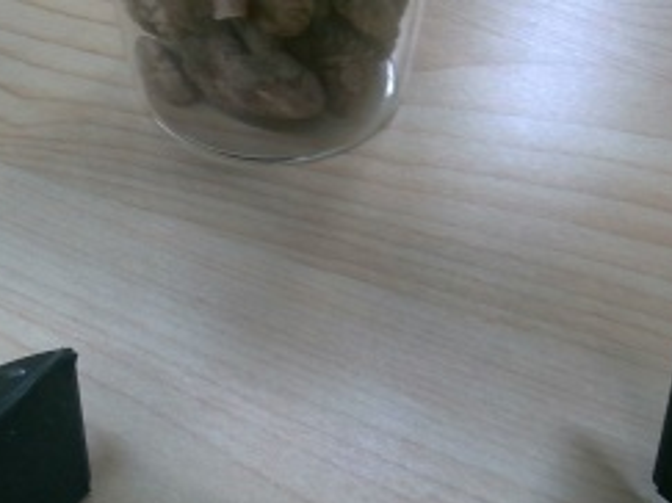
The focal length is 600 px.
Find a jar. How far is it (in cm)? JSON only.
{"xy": [269, 76], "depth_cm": 11.3}
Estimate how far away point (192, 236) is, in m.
0.120
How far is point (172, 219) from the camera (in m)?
0.122
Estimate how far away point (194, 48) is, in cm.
11.1
